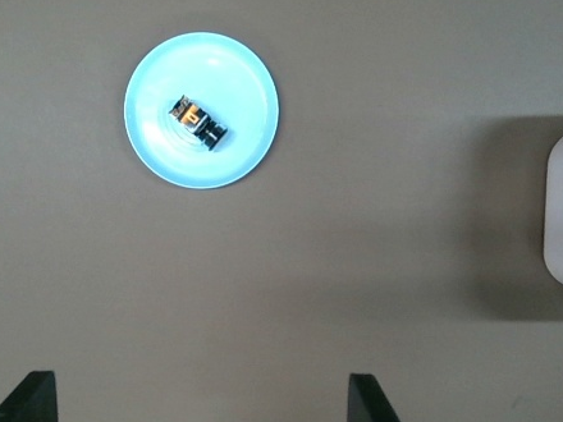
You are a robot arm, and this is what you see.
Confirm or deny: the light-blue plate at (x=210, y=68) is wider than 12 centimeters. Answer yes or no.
yes
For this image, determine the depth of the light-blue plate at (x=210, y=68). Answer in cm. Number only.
60.7
